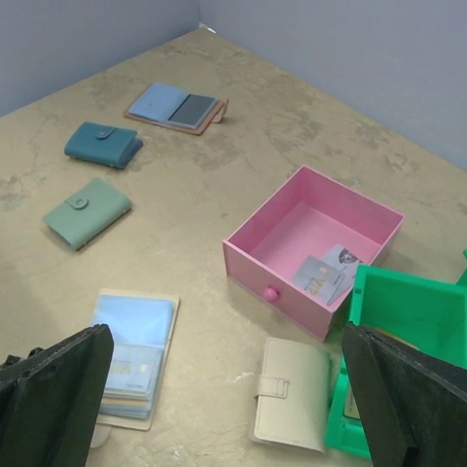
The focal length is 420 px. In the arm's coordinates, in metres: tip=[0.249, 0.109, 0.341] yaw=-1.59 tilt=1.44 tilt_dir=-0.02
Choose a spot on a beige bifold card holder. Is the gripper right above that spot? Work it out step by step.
Beige bifold card holder: at (296, 375)
Where the gripper would land: below the image
Error right in the image ~ 0.057 m
Error up in the image ~ 0.108 m
Image right, in the arm's axes = (cos(yaw), sin(yaw)) = (cos(-1.59), sin(-1.59)) = (-0.019, -1.000)
Image up, in the arm's axes = (-sin(yaw), cos(yaw)) = (1.000, -0.019)
Move = error right * image right + error up * image up = 0.057 * (-0.019, -1.000) + 0.108 * (1.000, -0.019) = (0.107, -0.059) m
New position = tip + move = (0.249, 0.109) + (0.107, -0.059) = (0.356, 0.050) m
Length of the move = sqrt(0.107**2 + (-0.059)**2) = 0.122 m
Lined up (within 0.02 m)? 0.122 >= 0.02, so no
